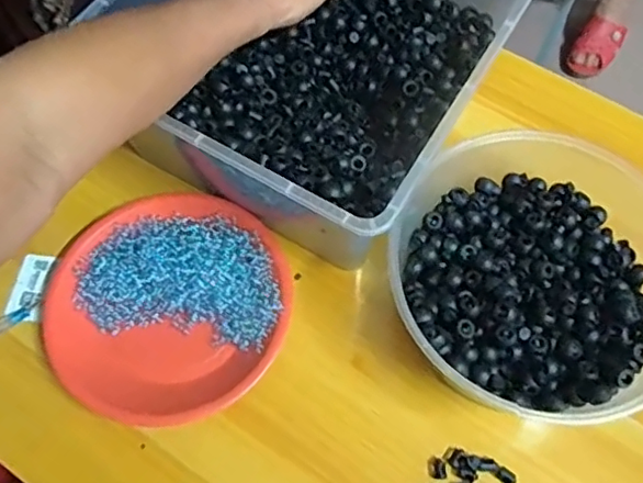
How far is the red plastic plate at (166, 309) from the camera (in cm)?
50.8
